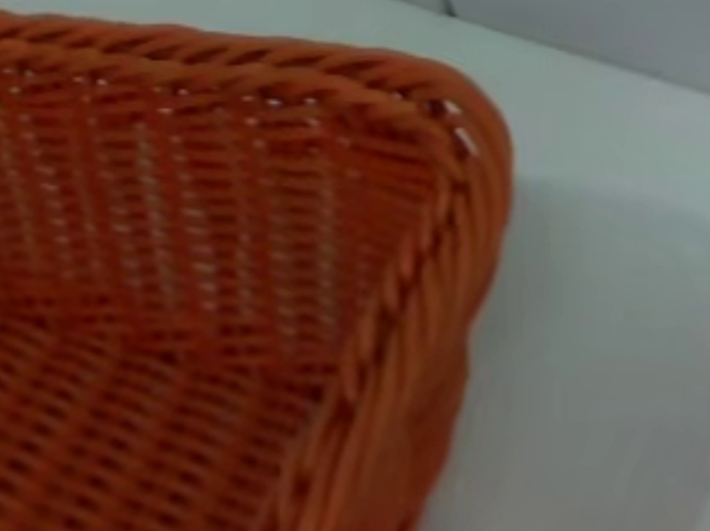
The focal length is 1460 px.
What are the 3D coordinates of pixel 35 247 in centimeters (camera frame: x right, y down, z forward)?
(-8.7, -0.5, 39.7)

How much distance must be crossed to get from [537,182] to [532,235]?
0.017 metres

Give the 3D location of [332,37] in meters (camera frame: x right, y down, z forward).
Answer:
(-0.007, -0.068, 0.436)

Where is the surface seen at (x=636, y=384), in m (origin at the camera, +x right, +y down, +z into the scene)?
(0.067, 0.028, 0.354)

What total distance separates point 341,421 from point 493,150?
0.066m

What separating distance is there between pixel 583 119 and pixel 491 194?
0.137 m

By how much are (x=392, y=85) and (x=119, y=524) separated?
5.41 inches

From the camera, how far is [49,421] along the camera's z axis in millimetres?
391

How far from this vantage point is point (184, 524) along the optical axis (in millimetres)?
360

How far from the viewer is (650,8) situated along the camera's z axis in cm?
37.2

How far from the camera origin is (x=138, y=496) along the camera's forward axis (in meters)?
0.369

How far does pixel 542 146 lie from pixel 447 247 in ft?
0.466

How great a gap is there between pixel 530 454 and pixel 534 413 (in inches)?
0.44

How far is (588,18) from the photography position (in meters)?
0.392

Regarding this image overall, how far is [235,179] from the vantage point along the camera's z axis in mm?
341

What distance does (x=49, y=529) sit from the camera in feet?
1.216

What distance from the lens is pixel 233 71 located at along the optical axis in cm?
31.6

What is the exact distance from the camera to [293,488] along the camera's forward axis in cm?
24.4
